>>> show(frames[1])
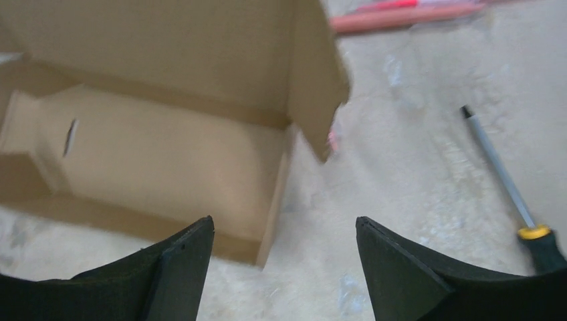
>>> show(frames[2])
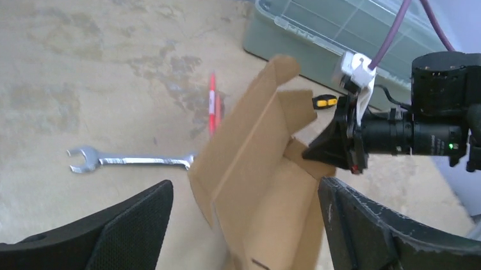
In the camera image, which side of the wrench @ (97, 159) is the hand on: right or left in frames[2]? Right.
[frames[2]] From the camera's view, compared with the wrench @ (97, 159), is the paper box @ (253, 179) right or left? Right.
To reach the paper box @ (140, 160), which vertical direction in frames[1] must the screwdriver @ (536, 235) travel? Up.
